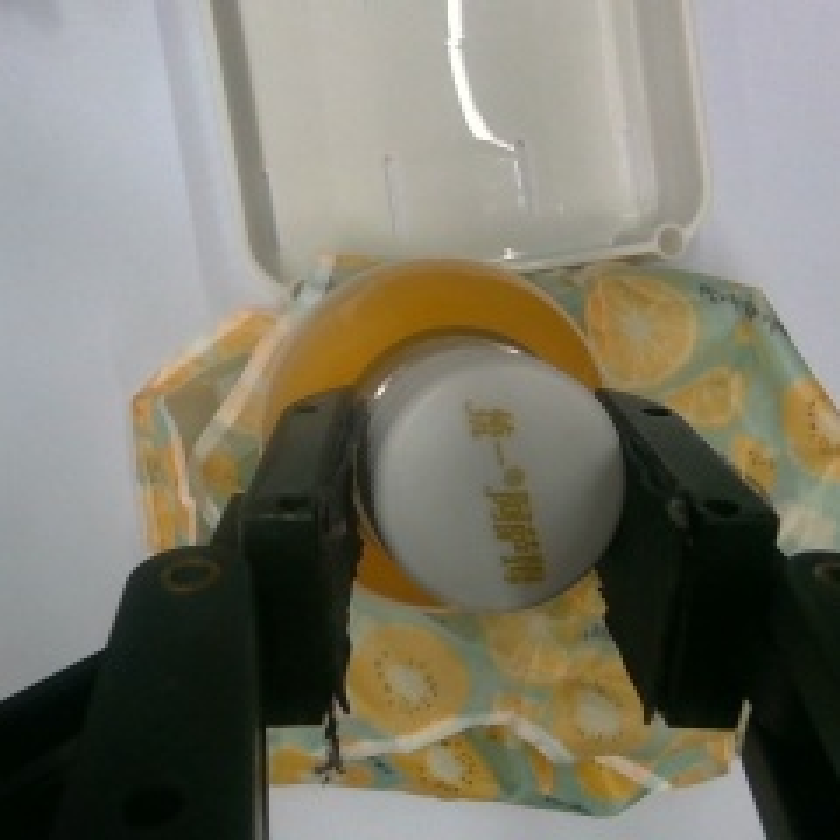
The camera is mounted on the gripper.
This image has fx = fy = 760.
Of the lemon-print cloth bag and the white cap, the one sitting further away is the lemon-print cloth bag.
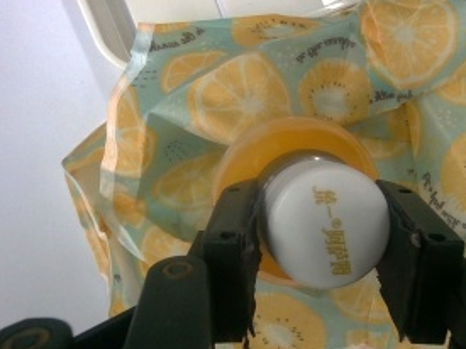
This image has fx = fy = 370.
Of the white cap and the fruit-print cloth bag, the one sitting further away is the fruit-print cloth bag.
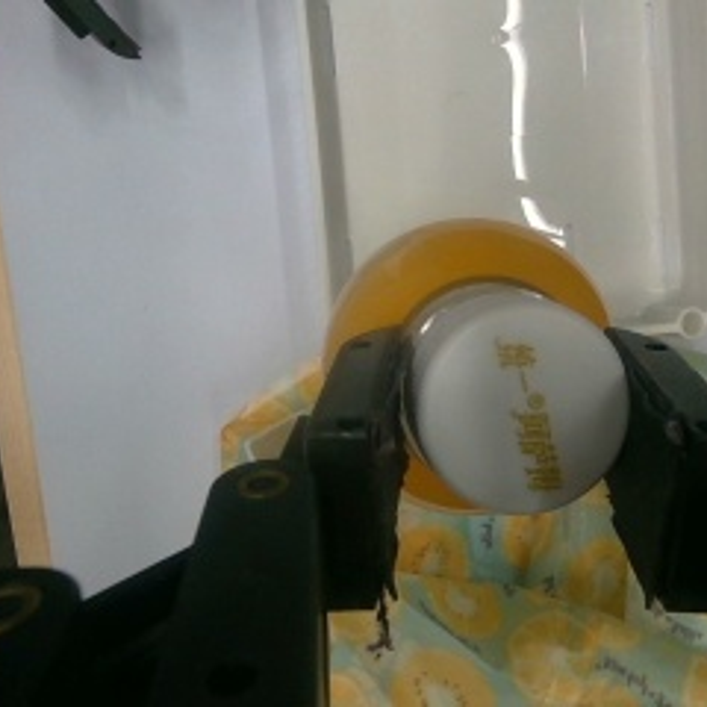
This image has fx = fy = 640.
Of the white tray and the white cap at x=519, y=396, the one sitting further away is the white tray.
